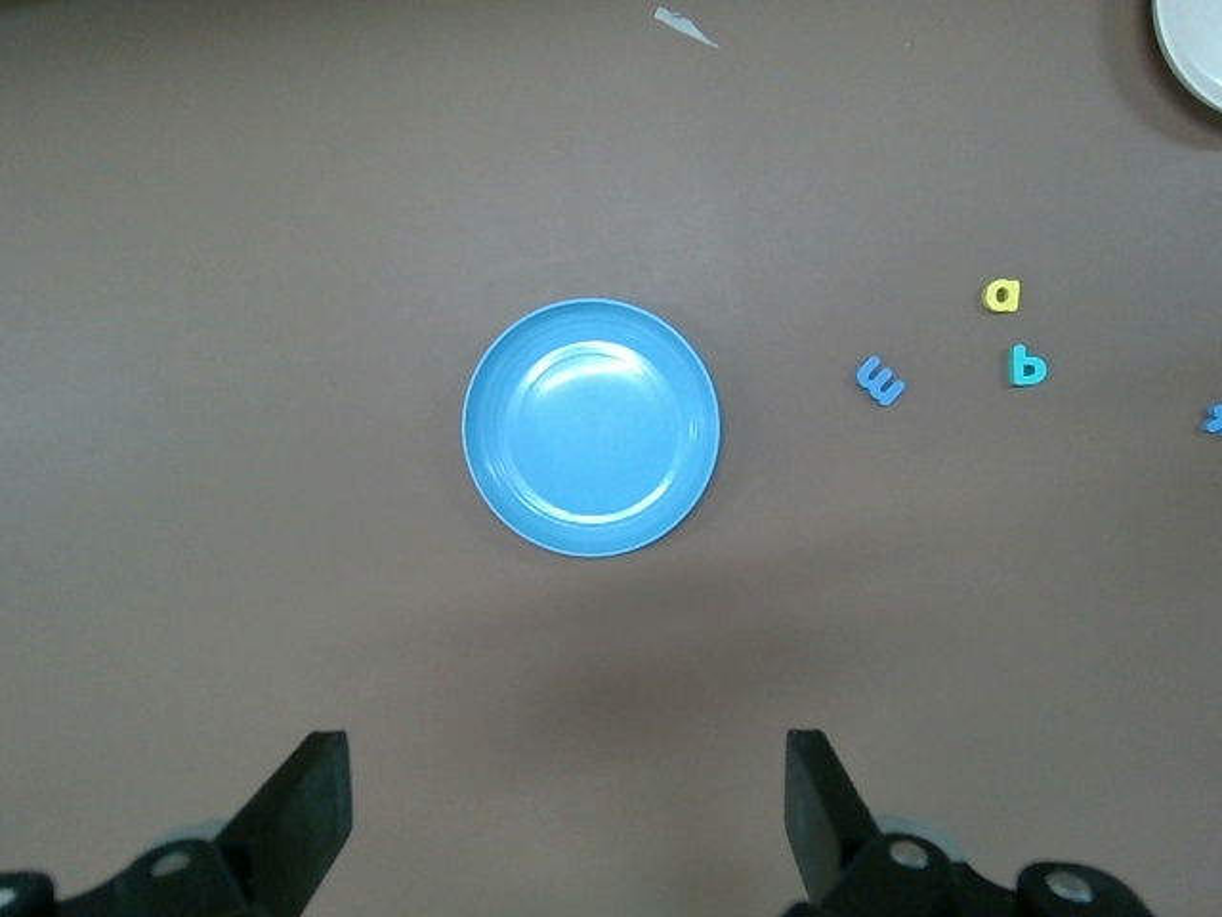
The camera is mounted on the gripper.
**Question:** Should a rope on the teal letter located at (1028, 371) be pulled leftwards to centre it in the frame?
**Answer:** yes

**Question:** If an object sitting exactly at the photo's centre swapped places with the teal letter, which way would that object move, right or left?
**Answer:** right

